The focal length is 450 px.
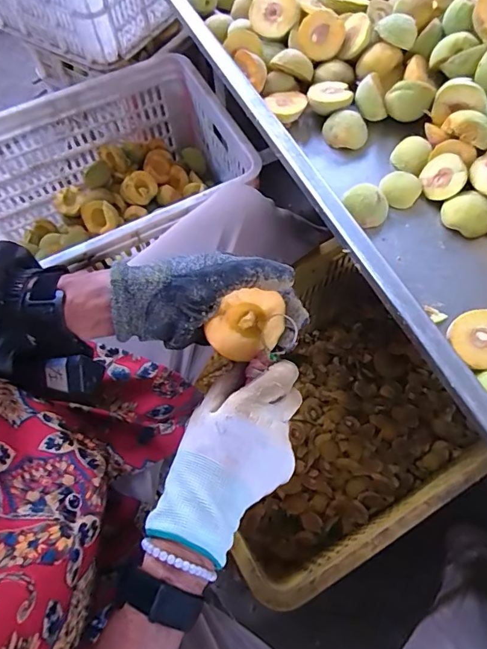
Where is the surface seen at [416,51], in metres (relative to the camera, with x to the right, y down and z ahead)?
(0.223, -0.350, 0.576)

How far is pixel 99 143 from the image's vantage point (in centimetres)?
88.1

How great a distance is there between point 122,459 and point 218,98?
606mm

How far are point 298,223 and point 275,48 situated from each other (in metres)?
0.23

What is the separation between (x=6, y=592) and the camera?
0.742ft

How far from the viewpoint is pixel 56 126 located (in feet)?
2.68

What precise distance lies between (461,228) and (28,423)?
464mm

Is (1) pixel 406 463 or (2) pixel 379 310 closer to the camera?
(1) pixel 406 463

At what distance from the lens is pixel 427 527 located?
0.76 meters

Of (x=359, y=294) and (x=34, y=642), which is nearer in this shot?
(x=34, y=642)

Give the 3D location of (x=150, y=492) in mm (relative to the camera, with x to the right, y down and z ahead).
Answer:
(-88, 160, 427)

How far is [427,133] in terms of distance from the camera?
0.55 metres

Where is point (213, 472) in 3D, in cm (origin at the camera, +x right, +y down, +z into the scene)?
(-2.1, 10.7, 32.4)

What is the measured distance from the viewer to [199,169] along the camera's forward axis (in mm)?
950

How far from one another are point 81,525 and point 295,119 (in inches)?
20.13

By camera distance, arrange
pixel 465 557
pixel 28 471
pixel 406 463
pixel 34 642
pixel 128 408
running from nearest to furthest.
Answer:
pixel 34 642 → pixel 28 471 → pixel 128 408 → pixel 465 557 → pixel 406 463

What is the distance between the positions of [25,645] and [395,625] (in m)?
0.63

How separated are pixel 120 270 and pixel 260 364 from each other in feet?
0.43

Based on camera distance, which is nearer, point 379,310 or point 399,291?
point 399,291

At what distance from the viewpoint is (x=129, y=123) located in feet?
2.89

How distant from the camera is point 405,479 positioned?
68.9cm

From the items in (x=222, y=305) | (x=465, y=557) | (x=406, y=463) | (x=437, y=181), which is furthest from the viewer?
(x=406, y=463)

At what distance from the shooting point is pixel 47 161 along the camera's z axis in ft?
2.81
